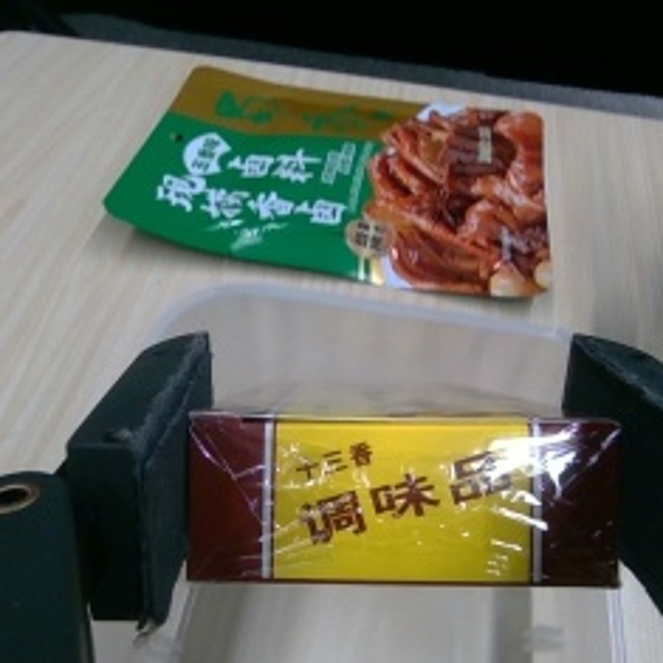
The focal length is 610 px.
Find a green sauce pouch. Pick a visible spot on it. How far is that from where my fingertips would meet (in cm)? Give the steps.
Where the fingertips would meet: pixel (388, 379), depth ~ 11.4 cm
Green sauce pouch: pixel (379, 190), depth ~ 33.8 cm
Ahead = object depth - fingertip depth = 33.8 - 11.4 = 22.4 cm
Right of the fingertips ~ 1.4 cm
Down from the fingertips ~ -8.9 cm
Total distance = sqrt(ahead**2 + right**2 + down**2) = sqrt(22.4**2 + 1.4**2 + (-8.9)**2) = 24.1 cm
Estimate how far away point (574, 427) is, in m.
0.082
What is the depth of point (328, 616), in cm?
21.6
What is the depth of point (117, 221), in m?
0.333
